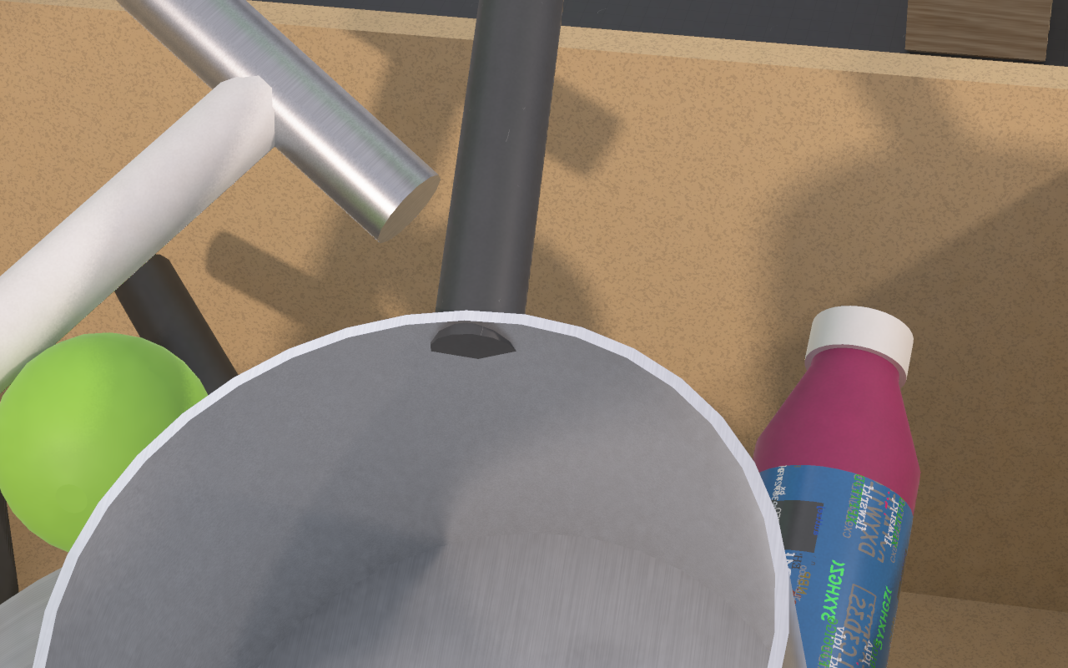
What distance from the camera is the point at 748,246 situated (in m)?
0.81

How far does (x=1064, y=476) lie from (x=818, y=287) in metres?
0.11

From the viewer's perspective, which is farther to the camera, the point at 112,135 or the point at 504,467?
the point at 112,135

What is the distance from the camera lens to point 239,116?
704 mm

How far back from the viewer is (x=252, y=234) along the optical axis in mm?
854

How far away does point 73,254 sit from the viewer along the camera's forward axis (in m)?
0.68

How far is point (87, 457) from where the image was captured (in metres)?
0.65

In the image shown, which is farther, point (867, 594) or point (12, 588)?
point (12, 588)

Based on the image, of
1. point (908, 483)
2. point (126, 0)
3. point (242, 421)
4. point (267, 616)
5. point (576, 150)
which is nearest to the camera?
point (242, 421)

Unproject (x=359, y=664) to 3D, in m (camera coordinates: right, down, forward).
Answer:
(-0.046, 0.086, 0.628)

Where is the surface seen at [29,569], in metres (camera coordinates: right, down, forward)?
(-0.191, 0.089, 0.911)

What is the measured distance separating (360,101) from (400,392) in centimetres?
23.7

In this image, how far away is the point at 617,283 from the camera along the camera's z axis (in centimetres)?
83.1

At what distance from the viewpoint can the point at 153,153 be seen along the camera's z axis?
699 millimetres

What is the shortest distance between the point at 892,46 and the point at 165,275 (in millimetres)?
1810

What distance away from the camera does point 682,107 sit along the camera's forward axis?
783mm

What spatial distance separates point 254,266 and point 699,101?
18.2 cm

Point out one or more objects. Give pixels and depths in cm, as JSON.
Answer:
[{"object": "bottle", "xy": [845, 485], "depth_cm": 65.9}]
